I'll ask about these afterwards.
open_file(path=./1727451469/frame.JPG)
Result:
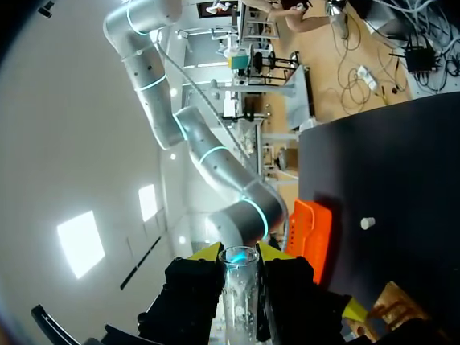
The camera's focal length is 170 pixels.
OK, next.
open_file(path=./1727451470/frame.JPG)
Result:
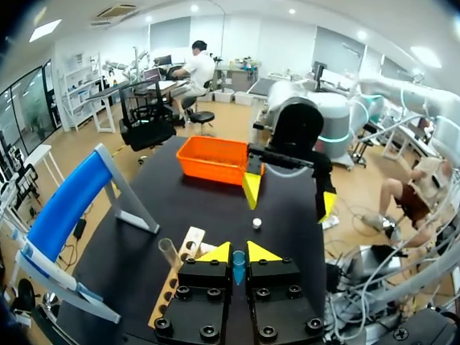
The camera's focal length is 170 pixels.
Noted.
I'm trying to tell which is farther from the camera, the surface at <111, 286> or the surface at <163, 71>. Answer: surface at <163, 71>
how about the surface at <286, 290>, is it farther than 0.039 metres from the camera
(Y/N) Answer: Y
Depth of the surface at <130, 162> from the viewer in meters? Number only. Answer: 1.89
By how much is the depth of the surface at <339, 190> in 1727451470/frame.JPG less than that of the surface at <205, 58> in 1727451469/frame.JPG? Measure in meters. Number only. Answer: 3.23
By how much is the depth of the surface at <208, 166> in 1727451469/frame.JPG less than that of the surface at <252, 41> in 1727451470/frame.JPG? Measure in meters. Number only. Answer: 3.30
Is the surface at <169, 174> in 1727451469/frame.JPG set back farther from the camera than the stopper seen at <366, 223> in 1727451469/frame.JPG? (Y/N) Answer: Y
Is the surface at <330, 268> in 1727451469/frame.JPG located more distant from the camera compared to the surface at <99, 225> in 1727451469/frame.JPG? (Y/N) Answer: N
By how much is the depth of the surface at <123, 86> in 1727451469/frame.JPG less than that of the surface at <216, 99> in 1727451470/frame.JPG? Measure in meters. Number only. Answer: 1.45
